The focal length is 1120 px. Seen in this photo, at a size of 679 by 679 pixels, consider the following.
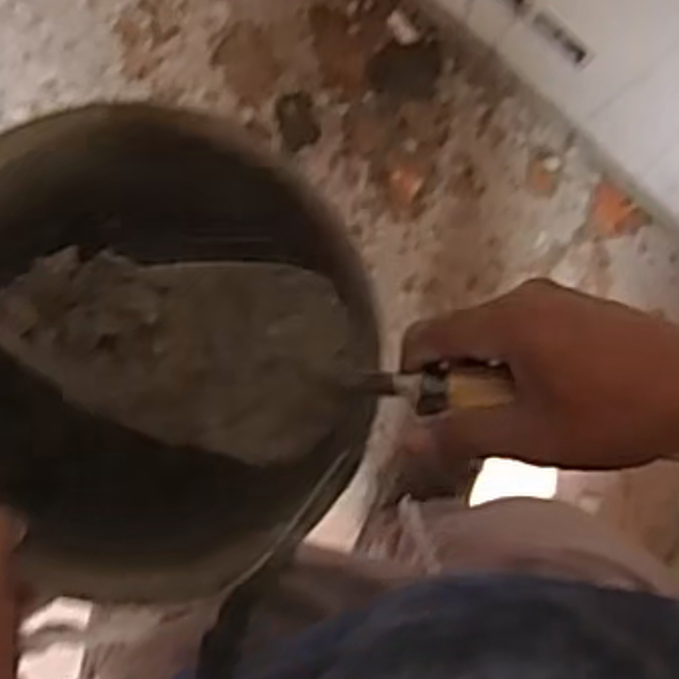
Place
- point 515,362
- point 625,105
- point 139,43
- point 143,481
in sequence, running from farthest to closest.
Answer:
point 139,43 → point 625,105 → point 143,481 → point 515,362

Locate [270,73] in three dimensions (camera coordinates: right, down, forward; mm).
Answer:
(-91, -351, 1479)

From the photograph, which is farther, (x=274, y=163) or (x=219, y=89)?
(x=219, y=89)

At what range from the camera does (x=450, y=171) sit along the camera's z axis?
4.851ft

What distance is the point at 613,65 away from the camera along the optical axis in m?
1.158

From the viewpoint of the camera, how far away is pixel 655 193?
1.402 meters

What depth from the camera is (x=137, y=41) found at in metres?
1.464

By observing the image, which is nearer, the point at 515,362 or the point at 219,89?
the point at 515,362

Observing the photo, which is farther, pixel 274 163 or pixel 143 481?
pixel 143 481

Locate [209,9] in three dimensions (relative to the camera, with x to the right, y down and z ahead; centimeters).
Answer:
(-16.8, -42.9, 145.9)

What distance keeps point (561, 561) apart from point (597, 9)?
63.4 centimetres

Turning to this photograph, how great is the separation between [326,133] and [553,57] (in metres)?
0.351

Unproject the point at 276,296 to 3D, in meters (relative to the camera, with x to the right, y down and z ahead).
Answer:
(-0.028, -0.020, 0.508)

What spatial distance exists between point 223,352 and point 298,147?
3.307 ft

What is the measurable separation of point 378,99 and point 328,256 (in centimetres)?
90.2

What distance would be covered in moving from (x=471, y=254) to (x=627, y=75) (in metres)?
0.395

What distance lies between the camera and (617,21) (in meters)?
1.072

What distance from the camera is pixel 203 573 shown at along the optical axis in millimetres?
552

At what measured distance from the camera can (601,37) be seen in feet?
3.694

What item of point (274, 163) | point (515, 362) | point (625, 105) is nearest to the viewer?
point (515, 362)

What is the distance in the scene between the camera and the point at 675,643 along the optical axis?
47.6cm

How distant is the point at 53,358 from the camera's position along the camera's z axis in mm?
465

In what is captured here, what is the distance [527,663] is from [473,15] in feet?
3.454
